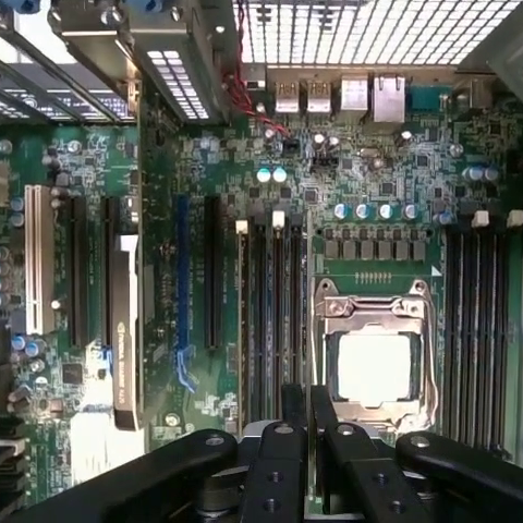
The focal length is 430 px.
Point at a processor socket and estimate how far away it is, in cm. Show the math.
Position in the image: (376, 356)
Endpoints: (316, 357), (434, 352)
Span in the image = sqrt((434 - 316)^2 + (357 - 352)^2) = 118 px
Real span ≈ 7.1 cm
Distance from the camera = focal length * real span / span in the image = 430 * 7.1 / 118 = 25.9 cm
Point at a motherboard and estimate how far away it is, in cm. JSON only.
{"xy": [182, 275], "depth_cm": 25.7}
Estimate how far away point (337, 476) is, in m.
0.095
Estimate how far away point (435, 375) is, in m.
0.259
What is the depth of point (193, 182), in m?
0.257
